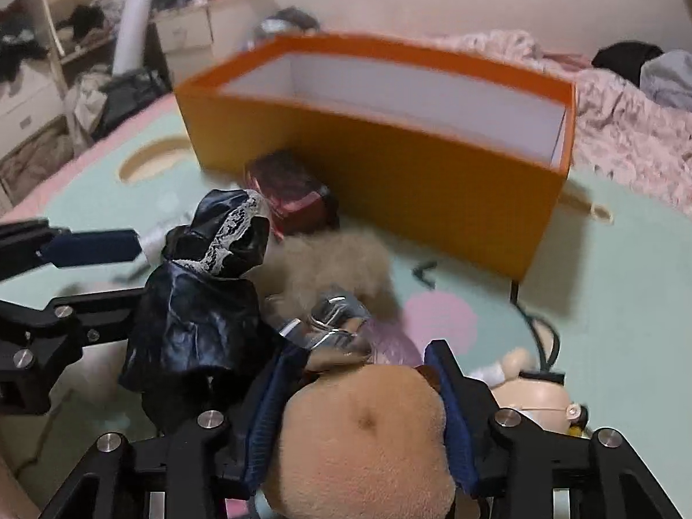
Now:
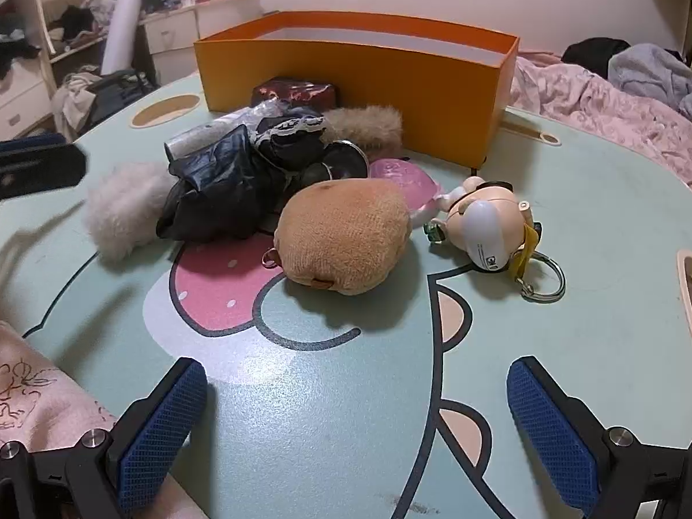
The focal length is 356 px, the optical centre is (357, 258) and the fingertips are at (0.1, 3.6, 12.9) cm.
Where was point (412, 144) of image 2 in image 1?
[439, 245]
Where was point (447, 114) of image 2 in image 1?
[483, 220]
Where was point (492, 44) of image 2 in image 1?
[535, 88]
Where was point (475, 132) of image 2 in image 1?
[524, 242]
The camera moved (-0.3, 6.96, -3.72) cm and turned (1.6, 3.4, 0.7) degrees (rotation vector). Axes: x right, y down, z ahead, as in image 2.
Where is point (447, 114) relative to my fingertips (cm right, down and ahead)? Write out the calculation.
In image 1: (483, 220)
Lens distortion: too large to triangulate
Depth ≈ 18.6 cm
Right of the camera ≈ 5.1 cm
Down from the camera ≈ -8.2 cm
Offset = (right, down, depth) − fingertips = (5.1, -8.2, 18.6) − (0.1, 3.6, 12.9) = (5.0, -11.8, 5.7) cm
Would the fingertips close on that exact spot? no
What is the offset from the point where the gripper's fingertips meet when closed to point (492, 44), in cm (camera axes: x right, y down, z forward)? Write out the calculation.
In image 1: (535, 88)
Lens distortion: too large to triangulate
Depth ≈ 24.0 cm
Right of the camera ≈ 11.1 cm
Down from the camera ≈ -17.7 cm
Offset = (right, down, depth) − fingertips = (11.1, -17.7, 24.0) − (0.1, 3.6, 12.9) = (11.0, -21.3, 11.1) cm
Would the fingertips close on that exact spot? no
